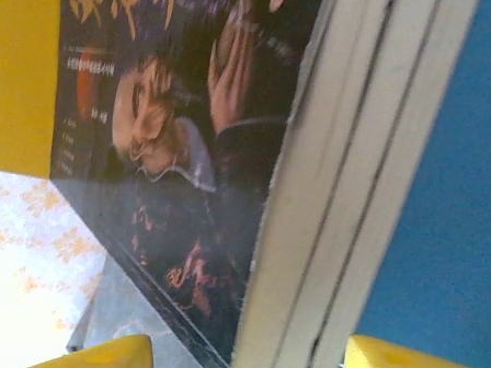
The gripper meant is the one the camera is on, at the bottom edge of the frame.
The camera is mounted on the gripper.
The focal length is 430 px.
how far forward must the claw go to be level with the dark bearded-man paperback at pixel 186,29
76 millimeters.
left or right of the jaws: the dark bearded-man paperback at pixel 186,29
Left.
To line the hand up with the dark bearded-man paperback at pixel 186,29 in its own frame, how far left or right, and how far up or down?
20 millimeters left, 60 millimeters up.
